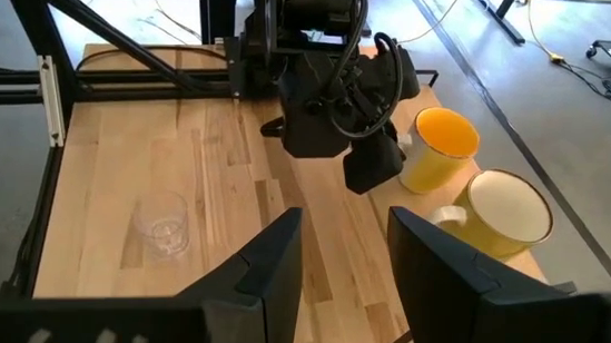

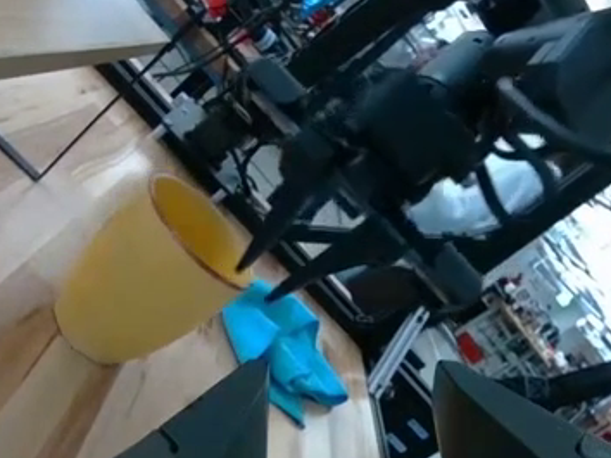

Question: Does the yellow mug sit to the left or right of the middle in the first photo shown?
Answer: right

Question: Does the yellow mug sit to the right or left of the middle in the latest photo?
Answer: left

